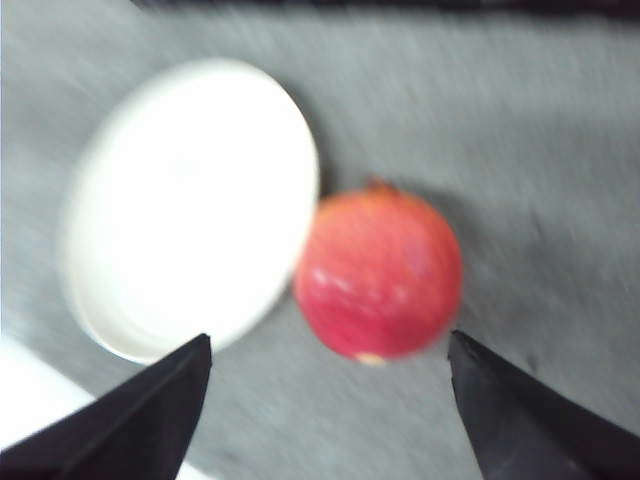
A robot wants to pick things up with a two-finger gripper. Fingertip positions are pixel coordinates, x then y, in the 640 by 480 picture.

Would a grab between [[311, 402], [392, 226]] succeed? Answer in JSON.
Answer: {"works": false, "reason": "finger_hits_object"}

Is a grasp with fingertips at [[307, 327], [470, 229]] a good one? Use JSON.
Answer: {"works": true}

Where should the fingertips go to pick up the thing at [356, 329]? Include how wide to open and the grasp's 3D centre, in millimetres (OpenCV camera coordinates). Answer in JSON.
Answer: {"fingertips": [[336, 363], [428, 192]], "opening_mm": 90, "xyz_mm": [25, 18, 210]}

